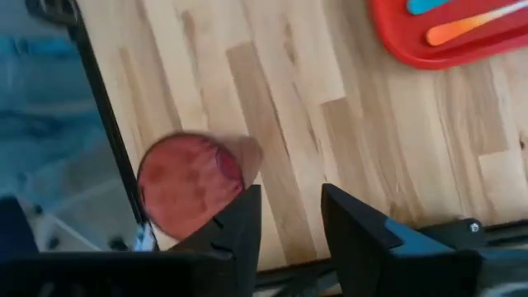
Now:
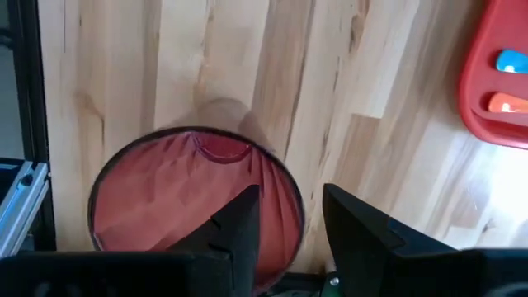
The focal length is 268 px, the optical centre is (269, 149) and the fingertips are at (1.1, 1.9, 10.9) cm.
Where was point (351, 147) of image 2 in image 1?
[334, 128]
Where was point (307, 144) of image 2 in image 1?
[300, 141]
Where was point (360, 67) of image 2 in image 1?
[307, 67]
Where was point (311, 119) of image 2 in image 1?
[293, 122]
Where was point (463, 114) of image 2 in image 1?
[403, 60]
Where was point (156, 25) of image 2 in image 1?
[173, 106]
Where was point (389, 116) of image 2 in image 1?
[351, 92]
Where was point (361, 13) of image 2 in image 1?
[288, 37]
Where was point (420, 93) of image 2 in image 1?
[365, 65]
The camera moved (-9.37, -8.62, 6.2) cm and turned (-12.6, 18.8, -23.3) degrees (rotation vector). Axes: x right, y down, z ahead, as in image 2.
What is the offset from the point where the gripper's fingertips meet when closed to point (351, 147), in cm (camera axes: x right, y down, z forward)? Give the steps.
In image 1: (334, 128)
Lens distortion: small
Corrected for the turn = (334, 128) rotated by (12.6, -18.8, 23.3) degrees = (263, 80)
Shift in x = 263 - 351 = -88 px
Pixels from centre = 263 - 269 = -6 px
Depth = (focal length × move right - pixels from centre × move ahead) / shift = (268 × (-9.37) - (-6) × 6.2) / (-88) = (-2511.16 - (-37.2)) / (-88) = -2473.96 / (-88) = 28.1 cm
Right of the camera = (x - centre x) × depth / focal length = (351 - 269) × 28.1 / 268 = 8.6 cm
Down from the camera = (y - centre y) × depth / focal length = (147 - 149) × 28.1 / 268 = -0.2 cm
From the fingertips = (right, down, depth) - fingertips = (8.6, -0.2, 28.1) - (1.1, 1.9, 10.9) = (7.5, -2.1, 17.2) cm
Between the fingers? no
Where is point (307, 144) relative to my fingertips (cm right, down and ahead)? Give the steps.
In image 1: (300, 141)
Lens distortion: small
Corrected for the turn = (300, 141) rotated by (12.6, -18.8, 23.3) degrees = (226, 77)
Shift in x = 226 - 307 = -81 px
Pixels from centre = 226 - 269 = -43 px
Depth = (focal length × move right - pixels from centre × move ahead) / shift = (268 × (-9.37) - (-43) × 6.2) / (-81) = (-2511.16 - (-266.6)) / (-81) = -2244.56 / (-81) = 27.7 cm
Right of the camera = (x - centre x) × depth / focal length = (307 - 269) × 27.7 / 268 = 3.9 cm
Down from the camera = (y - centre y) × depth / focal length = (144 - 149) × 27.7 / 268 = -0.5 cm
From the fingertips = (right, down, depth) - fingertips = (3.9, -0.5, 27.7) - (1.1, 1.9, 10.9) = (2.8, -2.4, 16.8) cm
Between the fingers? no
